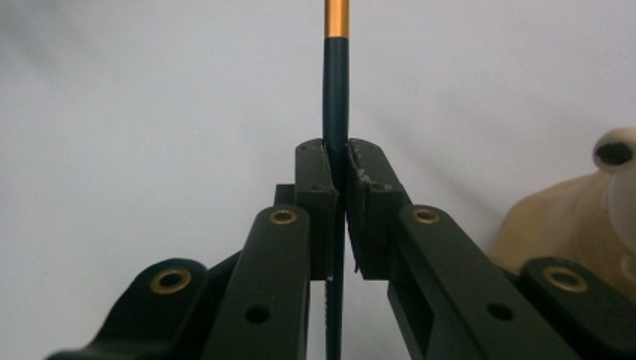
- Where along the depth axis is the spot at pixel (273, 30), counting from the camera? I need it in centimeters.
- Roughly 23.1cm
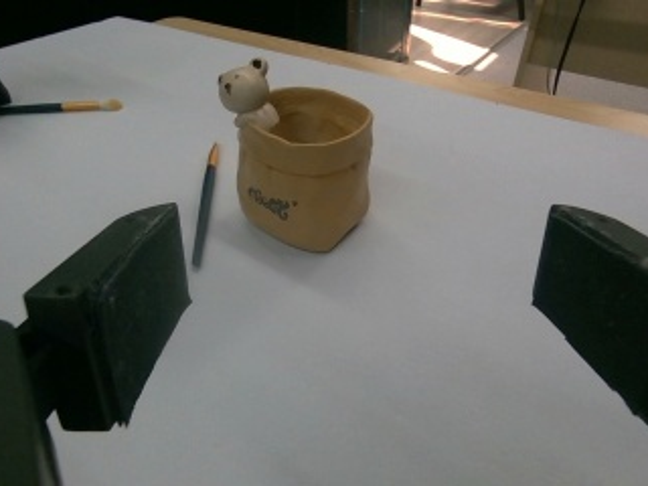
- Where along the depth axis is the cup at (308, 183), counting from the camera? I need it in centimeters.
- Roughly 24.1cm
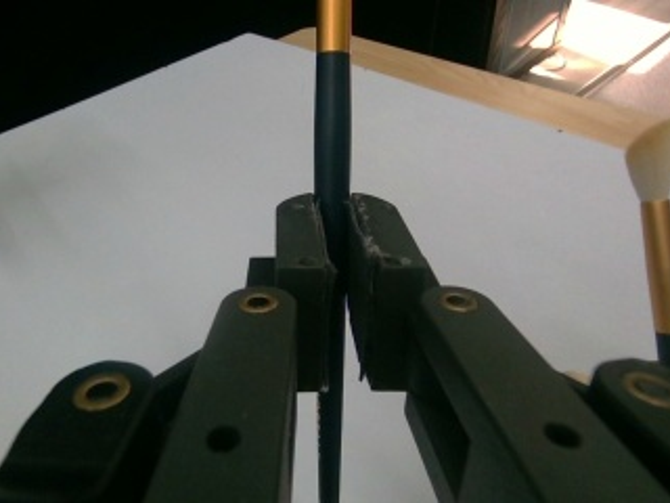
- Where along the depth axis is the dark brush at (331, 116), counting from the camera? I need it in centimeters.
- Roughly 8.9cm
